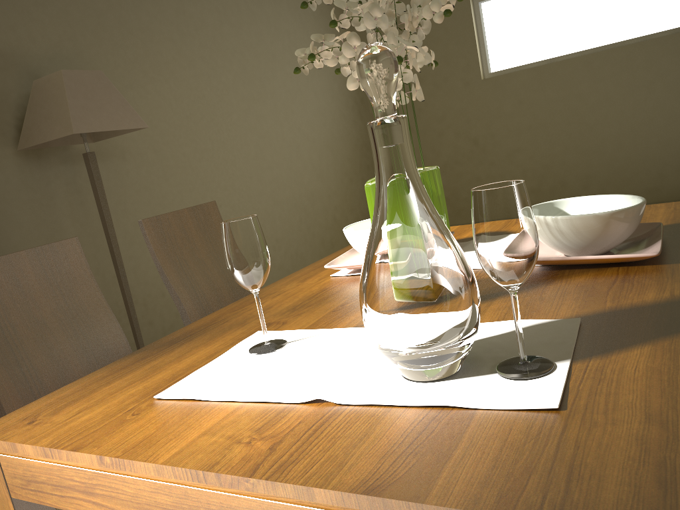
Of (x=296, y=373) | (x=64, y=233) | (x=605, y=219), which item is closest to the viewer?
(x=296, y=373)

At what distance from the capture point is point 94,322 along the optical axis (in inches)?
60.1

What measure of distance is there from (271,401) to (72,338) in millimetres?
878

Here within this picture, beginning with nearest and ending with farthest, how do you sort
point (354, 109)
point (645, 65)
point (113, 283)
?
point (113, 283) < point (645, 65) < point (354, 109)

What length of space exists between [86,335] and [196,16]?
147 inches

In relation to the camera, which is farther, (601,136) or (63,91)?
(601,136)

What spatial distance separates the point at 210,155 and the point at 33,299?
3.28 meters

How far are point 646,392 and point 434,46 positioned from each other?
633cm

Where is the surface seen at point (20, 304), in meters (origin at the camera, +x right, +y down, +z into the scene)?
(-0.76, 0.12, 1.40)

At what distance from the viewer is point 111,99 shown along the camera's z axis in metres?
3.22

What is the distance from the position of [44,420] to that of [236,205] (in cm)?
397

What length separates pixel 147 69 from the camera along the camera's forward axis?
4108mm

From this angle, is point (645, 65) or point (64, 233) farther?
point (645, 65)

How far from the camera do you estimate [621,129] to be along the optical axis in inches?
227

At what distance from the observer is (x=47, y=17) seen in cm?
348

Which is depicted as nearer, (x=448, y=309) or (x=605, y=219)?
(x=448, y=309)

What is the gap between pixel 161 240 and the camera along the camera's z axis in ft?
5.94

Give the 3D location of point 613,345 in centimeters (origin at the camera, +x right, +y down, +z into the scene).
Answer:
(35, 12, 76)

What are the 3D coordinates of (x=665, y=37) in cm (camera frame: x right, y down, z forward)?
(298, -199, 539)

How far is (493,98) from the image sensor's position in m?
6.27

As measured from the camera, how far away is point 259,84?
520 centimetres

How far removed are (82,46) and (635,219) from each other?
357 cm

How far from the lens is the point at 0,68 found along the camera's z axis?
322 centimetres
